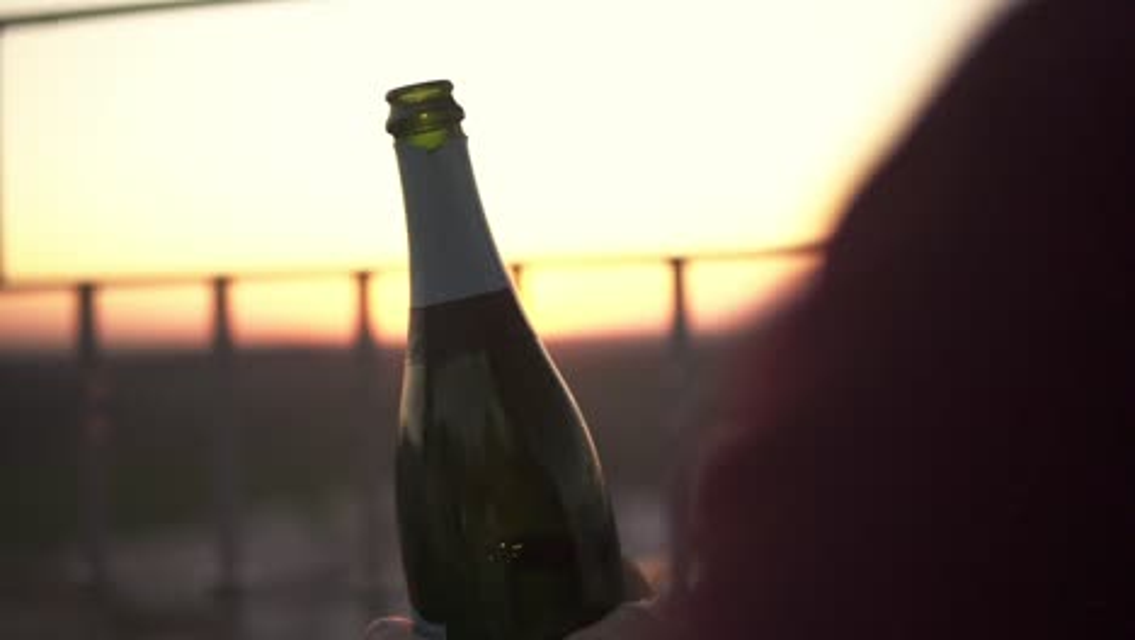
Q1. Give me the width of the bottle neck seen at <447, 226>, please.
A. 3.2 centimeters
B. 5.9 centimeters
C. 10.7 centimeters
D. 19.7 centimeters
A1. A

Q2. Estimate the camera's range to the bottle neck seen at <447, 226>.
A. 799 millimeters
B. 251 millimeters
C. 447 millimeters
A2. A

